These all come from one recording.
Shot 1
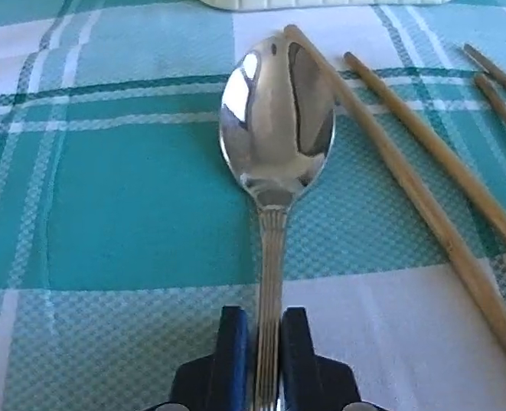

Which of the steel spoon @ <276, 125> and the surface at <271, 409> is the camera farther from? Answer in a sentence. The farther one is the steel spoon @ <276, 125>.
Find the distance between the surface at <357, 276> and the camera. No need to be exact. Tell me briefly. Depth: 14cm.
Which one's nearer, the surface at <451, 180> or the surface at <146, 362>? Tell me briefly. Looks like the surface at <146, 362>.
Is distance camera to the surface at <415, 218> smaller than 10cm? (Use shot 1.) No.
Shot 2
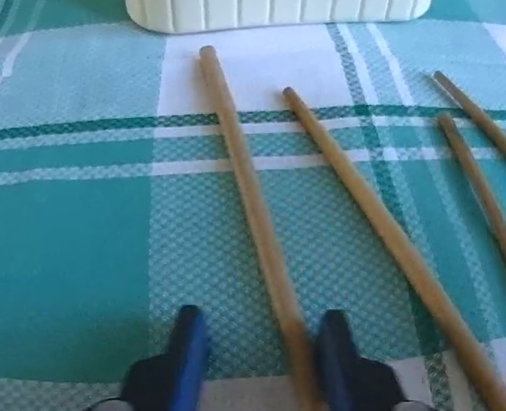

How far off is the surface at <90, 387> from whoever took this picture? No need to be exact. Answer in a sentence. The surface at <90, 387> sits about 12cm away.
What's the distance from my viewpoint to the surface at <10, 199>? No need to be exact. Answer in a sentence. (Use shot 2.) That's 15cm.
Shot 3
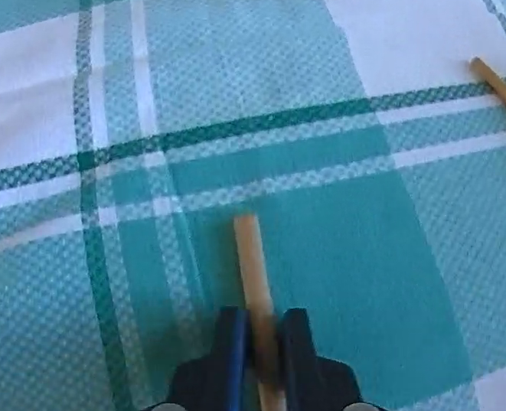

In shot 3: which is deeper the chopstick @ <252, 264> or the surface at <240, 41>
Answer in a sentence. The surface at <240, 41> is more distant.
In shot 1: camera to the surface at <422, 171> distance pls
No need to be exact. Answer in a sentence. It's 16cm away.
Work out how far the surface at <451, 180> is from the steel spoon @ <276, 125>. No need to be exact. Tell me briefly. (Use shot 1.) Best guess: 7cm.
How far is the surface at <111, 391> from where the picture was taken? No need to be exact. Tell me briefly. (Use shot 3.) 12cm or so.
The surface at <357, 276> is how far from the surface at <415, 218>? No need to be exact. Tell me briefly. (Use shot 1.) Roughly 3cm in a straight line.
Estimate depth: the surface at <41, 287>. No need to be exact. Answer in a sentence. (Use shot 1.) I'd say 14cm.
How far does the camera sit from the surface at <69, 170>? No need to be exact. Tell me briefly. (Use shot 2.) Looks like 16cm.
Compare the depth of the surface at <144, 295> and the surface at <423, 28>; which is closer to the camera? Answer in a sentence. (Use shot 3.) It's the surface at <144, 295>.
